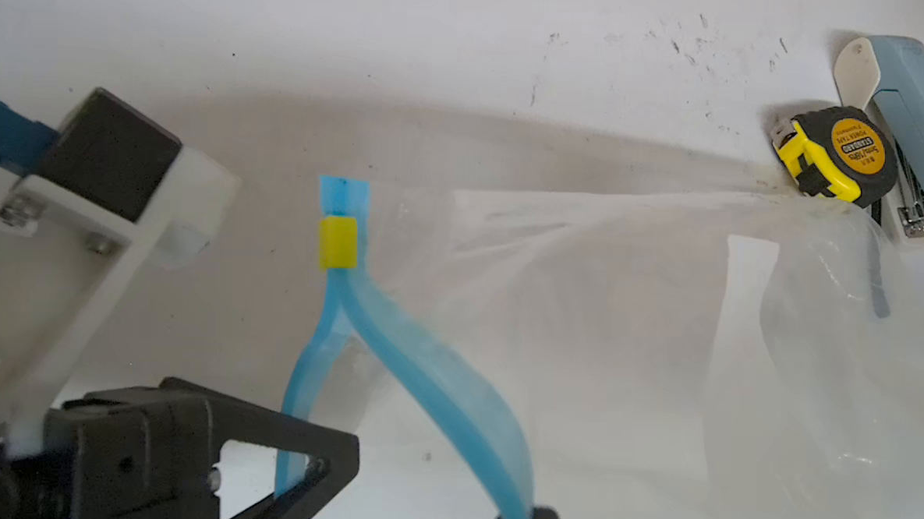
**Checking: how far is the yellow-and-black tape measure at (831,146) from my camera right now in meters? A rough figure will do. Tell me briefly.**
0.35 m, roughly.

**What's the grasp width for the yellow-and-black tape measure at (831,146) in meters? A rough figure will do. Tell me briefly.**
Close to 0.07 m.

